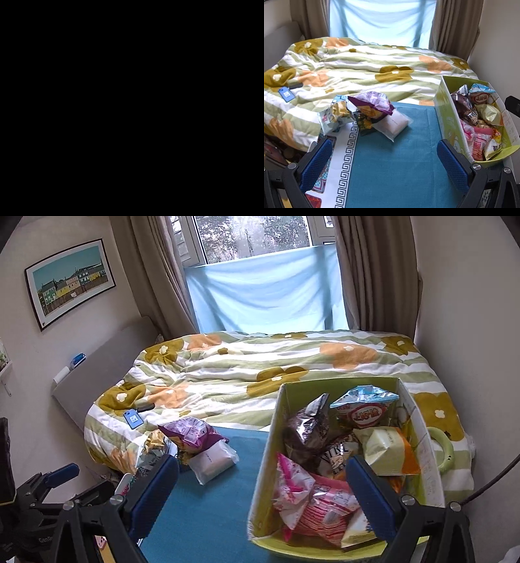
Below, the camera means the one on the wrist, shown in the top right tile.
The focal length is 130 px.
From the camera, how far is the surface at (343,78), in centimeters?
88.1 centimeters.
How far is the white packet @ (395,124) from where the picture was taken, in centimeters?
39.4 centimeters.
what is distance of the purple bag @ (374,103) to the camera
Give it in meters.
0.385 meters.
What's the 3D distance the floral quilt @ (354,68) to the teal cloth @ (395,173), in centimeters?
86.6 centimeters.
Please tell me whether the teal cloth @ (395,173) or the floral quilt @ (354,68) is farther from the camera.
The floral quilt.
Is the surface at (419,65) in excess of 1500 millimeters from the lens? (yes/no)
No.
